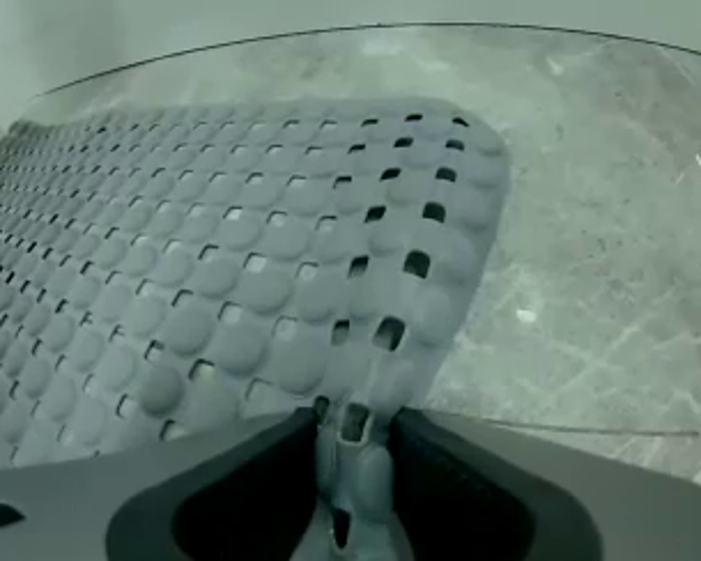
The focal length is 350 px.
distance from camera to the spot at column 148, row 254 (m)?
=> 0.164 m
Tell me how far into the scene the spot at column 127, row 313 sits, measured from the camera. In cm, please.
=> 15.2 cm
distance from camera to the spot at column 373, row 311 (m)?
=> 0.131 m
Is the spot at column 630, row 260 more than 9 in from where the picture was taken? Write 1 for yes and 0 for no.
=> 0
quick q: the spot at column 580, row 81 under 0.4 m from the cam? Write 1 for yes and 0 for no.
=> 1
